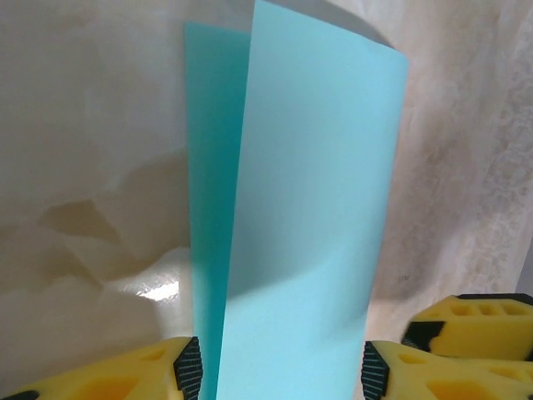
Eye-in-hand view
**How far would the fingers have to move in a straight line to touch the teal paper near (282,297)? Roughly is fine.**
I estimate 3 cm.

